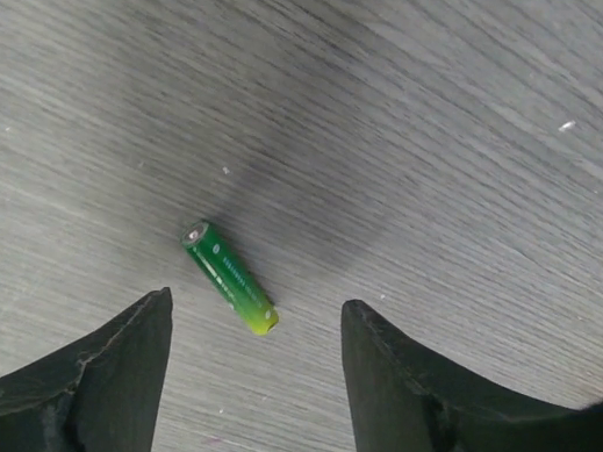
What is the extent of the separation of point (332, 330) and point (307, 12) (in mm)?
106

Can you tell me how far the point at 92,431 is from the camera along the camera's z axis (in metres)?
0.076

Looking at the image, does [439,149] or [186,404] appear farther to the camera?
[186,404]

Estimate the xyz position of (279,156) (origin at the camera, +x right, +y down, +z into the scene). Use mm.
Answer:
(-6, -19, 136)

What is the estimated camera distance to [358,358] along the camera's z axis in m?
0.119

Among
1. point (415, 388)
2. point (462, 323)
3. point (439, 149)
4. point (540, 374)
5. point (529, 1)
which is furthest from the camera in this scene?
point (540, 374)

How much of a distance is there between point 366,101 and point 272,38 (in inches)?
1.12

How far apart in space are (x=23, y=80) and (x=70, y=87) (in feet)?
0.036

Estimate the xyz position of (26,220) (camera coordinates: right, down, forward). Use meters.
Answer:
(-0.080, -0.002, 0.139)

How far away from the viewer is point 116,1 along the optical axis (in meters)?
0.110

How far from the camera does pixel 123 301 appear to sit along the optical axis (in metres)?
0.161

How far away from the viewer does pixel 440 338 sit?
186mm

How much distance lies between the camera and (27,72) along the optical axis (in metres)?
0.116

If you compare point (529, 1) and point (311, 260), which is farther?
point (311, 260)

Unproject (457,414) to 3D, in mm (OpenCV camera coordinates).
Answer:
(19, 23, 62)

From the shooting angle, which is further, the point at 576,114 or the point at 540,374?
the point at 540,374

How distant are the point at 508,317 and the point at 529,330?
13 millimetres

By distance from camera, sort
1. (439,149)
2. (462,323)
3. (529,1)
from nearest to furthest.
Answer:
(529,1) → (439,149) → (462,323)

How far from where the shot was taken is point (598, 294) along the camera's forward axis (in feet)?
0.590

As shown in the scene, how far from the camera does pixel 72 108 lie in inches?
4.81

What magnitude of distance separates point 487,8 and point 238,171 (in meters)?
0.071

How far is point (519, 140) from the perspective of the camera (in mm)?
141

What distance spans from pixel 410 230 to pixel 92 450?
109mm
